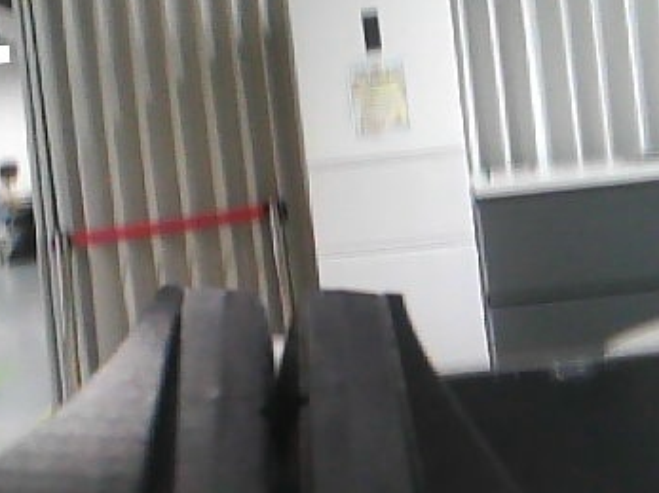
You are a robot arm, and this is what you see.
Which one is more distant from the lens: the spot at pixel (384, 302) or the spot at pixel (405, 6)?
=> The spot at pixel (405, 6).
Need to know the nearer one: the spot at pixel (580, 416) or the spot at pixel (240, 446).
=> The spot at pixel (240, 446).
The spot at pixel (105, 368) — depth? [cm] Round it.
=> 10 centimetres.
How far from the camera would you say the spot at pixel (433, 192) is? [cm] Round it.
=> 346 centimetres.
